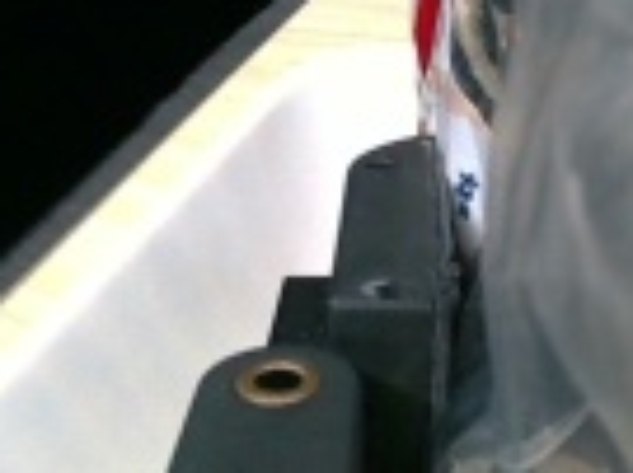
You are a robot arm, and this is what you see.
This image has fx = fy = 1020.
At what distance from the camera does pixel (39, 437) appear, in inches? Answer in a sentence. Looking through the camera, pixel (39, 437) is about 9.0 in away.
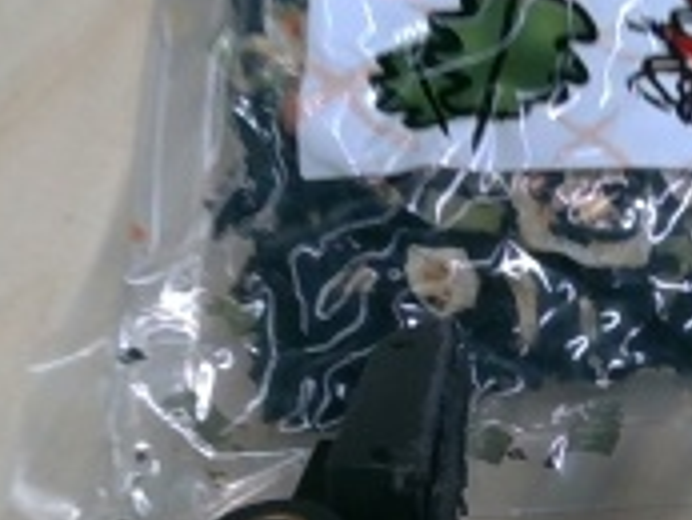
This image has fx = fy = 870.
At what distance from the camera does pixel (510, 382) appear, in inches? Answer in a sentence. Looking through the camera, pixel (510, 382) is about 4.9 in away.
